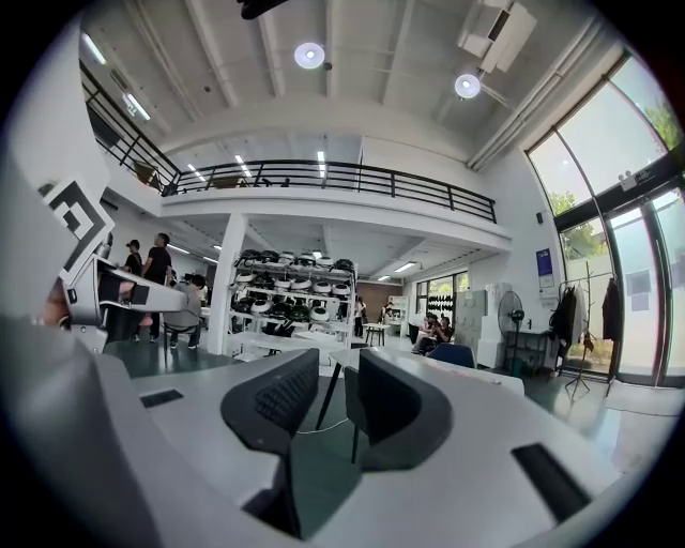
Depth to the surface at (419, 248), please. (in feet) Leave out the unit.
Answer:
13
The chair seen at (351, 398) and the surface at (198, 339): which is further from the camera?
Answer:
surface at (198, 339)
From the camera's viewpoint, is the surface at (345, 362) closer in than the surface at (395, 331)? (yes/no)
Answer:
yes
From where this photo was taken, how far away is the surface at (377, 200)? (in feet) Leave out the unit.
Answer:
8
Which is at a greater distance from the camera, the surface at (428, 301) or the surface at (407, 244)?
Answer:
surface at (428, 301)
